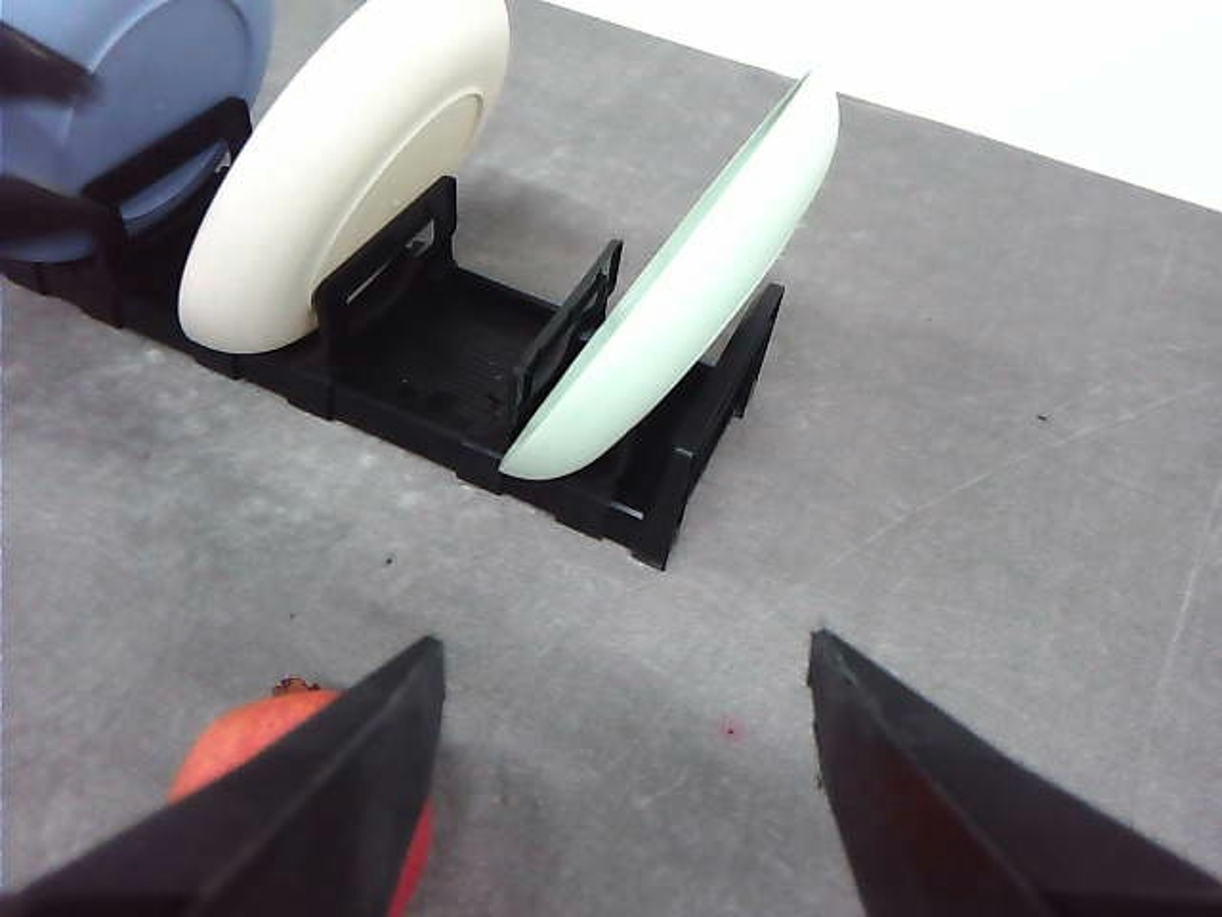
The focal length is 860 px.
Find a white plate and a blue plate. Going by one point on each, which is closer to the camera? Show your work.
White plate: at (697, 281), depth ≈ 26.4 cm
Blue plate: at (163, 58), depth ≈ 38.1 cm
Comparison: 26.4 < 38.1
Answer: white plate
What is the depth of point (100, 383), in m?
0.411
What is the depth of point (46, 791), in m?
0.294
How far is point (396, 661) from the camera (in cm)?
11.4
